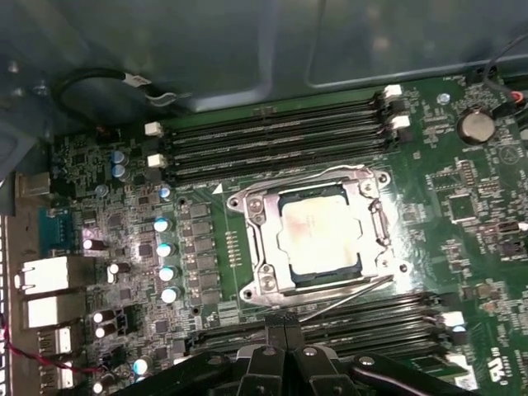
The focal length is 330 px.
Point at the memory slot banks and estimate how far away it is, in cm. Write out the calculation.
Pixel: (272, 140)
Opposite edges: (162, 155), (408, 117)
Size in the image = √((408 − 162)² + (155 − 117)²) = 249 px
Physical size ≈ 14.8 cm
Depth = focal length × physical size ÷ size in the image = 330 × 14.8 ÷ 249 = 19.6 cm
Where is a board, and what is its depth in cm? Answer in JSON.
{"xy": [462, 199], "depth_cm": 20.3}
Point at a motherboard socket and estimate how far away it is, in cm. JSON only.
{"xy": [256, 242], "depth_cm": 19.6}
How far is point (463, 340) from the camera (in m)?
0.172
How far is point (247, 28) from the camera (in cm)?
14.9
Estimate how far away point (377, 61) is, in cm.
19.2
